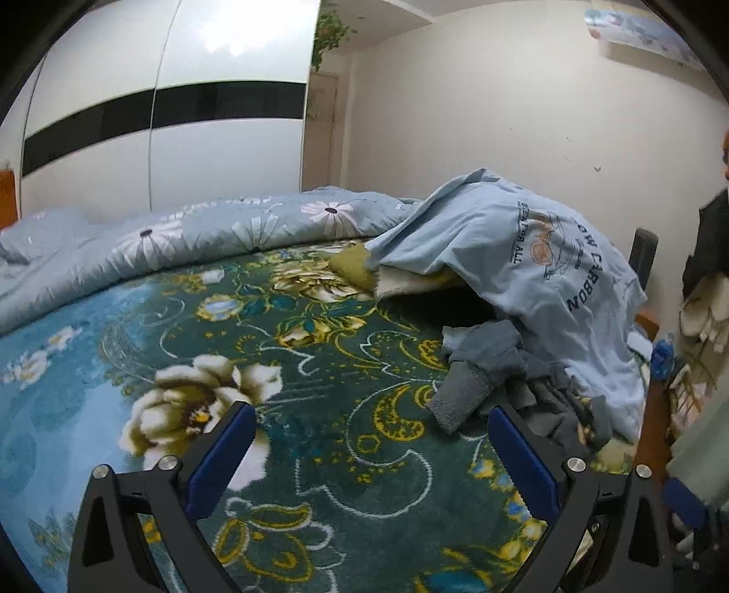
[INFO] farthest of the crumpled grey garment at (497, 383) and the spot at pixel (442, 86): The spot at pixel (442, 86).
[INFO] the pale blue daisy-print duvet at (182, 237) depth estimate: 468 mm.
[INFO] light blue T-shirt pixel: (524, 260)
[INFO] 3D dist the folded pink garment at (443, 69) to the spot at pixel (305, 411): Not in the image.
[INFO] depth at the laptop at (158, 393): No laptop in view.
